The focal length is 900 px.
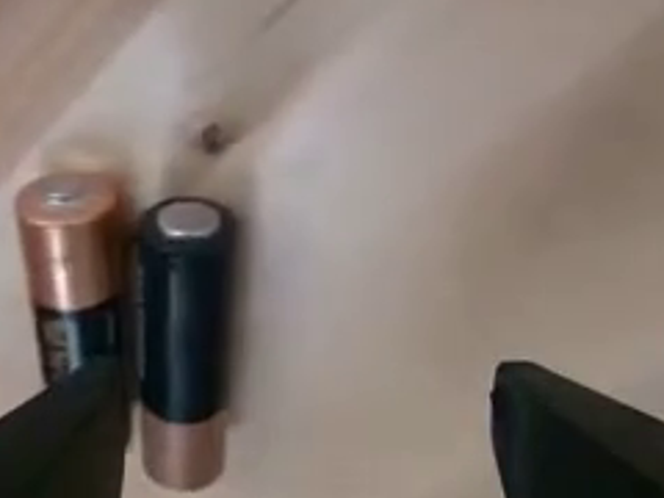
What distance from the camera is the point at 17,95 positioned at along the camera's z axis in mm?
119

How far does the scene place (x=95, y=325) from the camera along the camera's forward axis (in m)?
0.12

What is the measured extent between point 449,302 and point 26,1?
7.1 cm

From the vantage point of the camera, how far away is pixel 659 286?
0.415 feet

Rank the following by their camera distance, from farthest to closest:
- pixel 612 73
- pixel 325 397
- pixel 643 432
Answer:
pixel 325 397
pixel 612 73
pixel 643 432

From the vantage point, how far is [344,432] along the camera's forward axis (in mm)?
148

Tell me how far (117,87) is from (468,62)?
1.78 inches

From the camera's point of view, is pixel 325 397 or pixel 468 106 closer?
pixel 468 106

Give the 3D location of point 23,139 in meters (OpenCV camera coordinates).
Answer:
(-0.044, -0.015, 0.123)

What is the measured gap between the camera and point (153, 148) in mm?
122

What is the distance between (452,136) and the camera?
117mm

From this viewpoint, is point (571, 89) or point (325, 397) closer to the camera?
point (571, 89)

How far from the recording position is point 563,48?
10.9cm

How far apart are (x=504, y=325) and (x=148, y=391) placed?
0.175ft

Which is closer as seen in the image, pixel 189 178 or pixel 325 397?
pixel 189 178

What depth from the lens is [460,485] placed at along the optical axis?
152 mm

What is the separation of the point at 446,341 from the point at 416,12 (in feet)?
0.17

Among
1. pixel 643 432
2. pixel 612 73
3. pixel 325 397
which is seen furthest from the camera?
pixel 325 397

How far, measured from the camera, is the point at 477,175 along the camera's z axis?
11.9cm

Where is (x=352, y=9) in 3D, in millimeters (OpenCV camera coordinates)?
(2, -29, 108)

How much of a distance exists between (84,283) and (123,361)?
0.02m

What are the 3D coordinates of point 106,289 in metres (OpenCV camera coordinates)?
(-0.032, 0.006, 0.124)

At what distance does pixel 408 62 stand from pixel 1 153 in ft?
0.19
